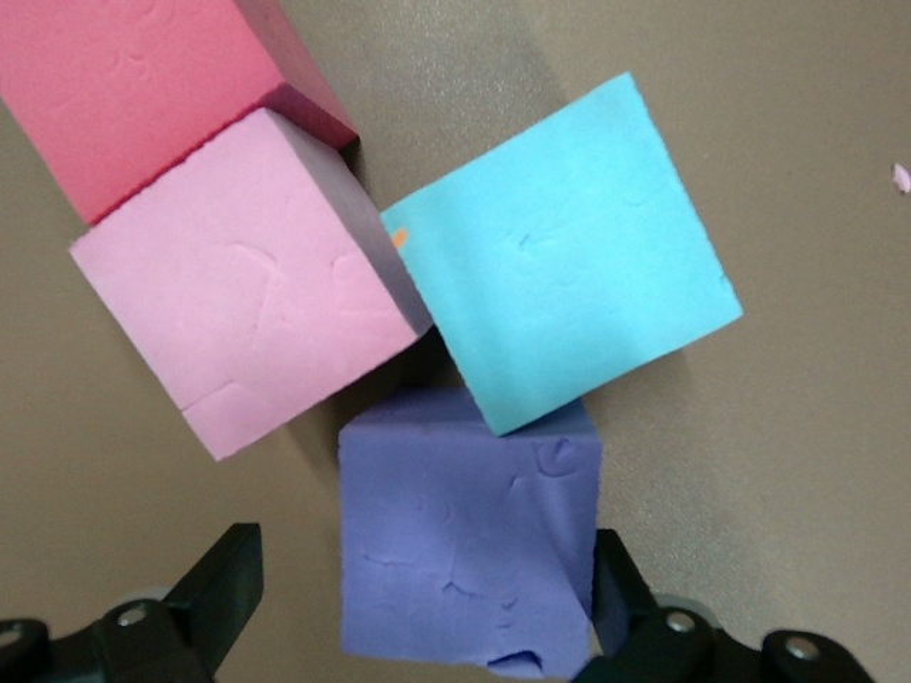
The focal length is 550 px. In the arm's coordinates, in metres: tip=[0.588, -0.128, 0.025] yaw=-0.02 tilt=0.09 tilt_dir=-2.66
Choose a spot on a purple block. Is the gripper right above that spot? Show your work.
Purple block: at (470, 547)
Where the gripper would land: (425, 556)
Gap right in the picture ~ 0.016 m
Gap up in the picture ~ 0.017 m
Picture right, in the arm's axes = (cos(yaw), sin(yaw)) = (cos(-0.02), sin(-0.02)) = (1.000, -0.020)
Picture up, in the arm's axes = (-sin(yaw), cos(yaw)) = (0.020, 1.000)
Move = gap right * picture right + gap up * picture up = 0.016 * (1.000, -0.020) + 0.017 * (0.020, 1.000) = (0.016, 0.017) m
Goal = tip + move = (0.588, -0.128) + (0.016, 0.017) = (0.604, -0.111) m
Distance to move = sqrt(0.016**2 + 0.017**2) = 0.023 m
Lined up (within 0.02 m)? 0.023 >= 0.02, so no
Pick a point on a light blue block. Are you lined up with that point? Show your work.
Light blue block: at (558, 252)
Where the gripper would land: (425, 556)
Gap right in the picture ~ 0.036 m
Gap up in the picture ~ 0.087 m
Picture right, in the arm's axes = (cos(yaw), sin(yaw)) = (cos(-0.02), sin(-0.02)) = (1.000, -0.020)
Picture up, in the arm's axes = (-sin(yaw), cos(yaw)) = (0.020, 1.000)
Move = gap right * picture right + gap up * picture up = 0.036 * (1.000, -0.020) + 0.087 * (0.020, 1.000) = (0.038, 0.086) m
Goal = tip + move = (0.588, -0.128) + (0.038, 0.086) = (0.626, -0.042) m
Distance to move = sqrt(0.038**2 + 0.086**2) = 0.094 m
Lined up (within 0.02 m)? 0.094 >= 0.02, so no
